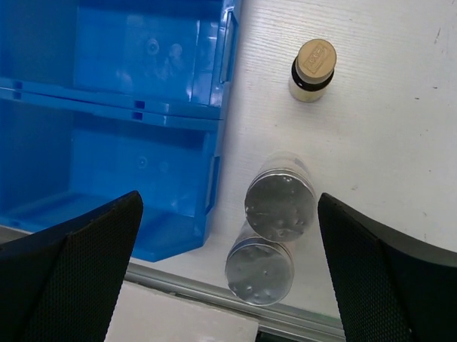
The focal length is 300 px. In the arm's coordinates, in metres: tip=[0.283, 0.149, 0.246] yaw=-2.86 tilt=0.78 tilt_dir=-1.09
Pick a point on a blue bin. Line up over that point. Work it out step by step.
Blue bin: at (148, 46)
Where the gripper would land: (260, 168)
Gap right in the image: about -0.161 m
Gap up in the image: about 0.139 m
Image right, in the arm's axes = (cos(yaw), sin(yaw)) = (cos(-2.86), sin(-2.86)) = (-0.961, -0.278)
Image up, in the arm's axes = (-sin(yaw), cos(yaw)) = (0.278, -0.961)
Move = gap right * image right + gap up * image up = -0.161 * (-0.961, -0.278) + 0.139 * (0.278, -0.961) = (0.193, -0.089) m
New position = tip + move = (0.283, 0.149) + (0.193, -0.089) = (0.476, 0.060) m
Length of the move = sqrt(0.193^2 + (-0.089)^2) = 0.213 m
Lined up to begin with (within 0.02 m)? 0.213 >= 0.02, so no
